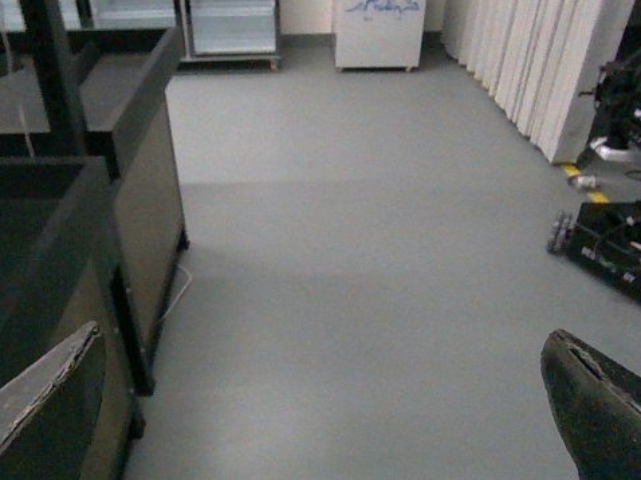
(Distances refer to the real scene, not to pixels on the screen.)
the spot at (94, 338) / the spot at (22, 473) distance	2.6 cm
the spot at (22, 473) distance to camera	7.1 cm
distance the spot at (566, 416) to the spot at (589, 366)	1.2 cm
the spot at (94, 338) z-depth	9.2 cm
